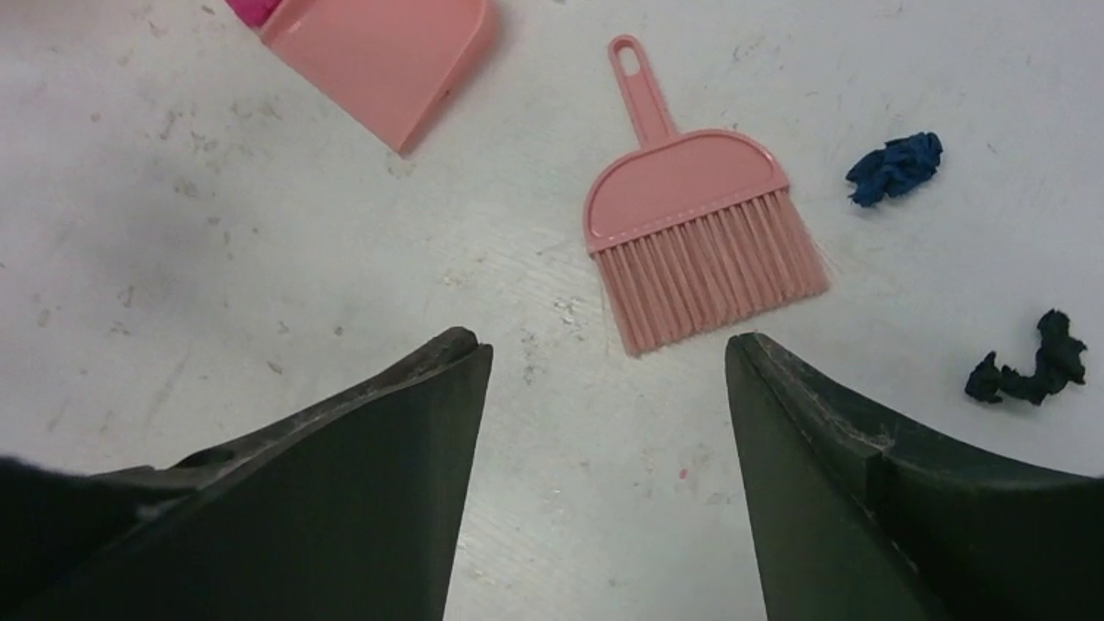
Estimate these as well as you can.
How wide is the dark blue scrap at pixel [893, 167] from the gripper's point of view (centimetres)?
3.1 cm
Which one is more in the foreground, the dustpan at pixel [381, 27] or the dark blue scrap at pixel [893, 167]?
the dark blue scrap
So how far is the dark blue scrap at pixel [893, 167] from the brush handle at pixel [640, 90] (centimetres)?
15.6 cm
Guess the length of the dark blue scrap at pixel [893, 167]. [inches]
2.0 in
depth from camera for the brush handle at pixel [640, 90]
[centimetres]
39.7 cm
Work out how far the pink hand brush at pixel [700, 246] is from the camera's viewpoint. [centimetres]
36.5 cm
